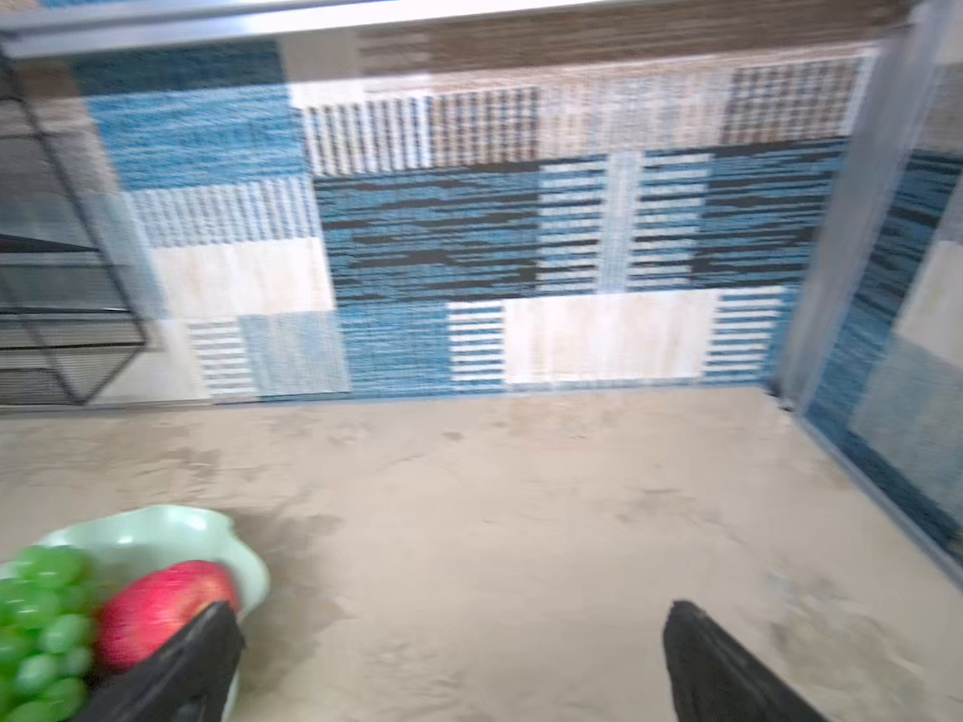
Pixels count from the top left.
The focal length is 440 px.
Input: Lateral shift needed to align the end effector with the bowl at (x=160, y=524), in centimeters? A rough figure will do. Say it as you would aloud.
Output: twenty-two centimetres to the left
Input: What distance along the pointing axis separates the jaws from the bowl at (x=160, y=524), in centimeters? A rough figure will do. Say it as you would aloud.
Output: twenty centimetres
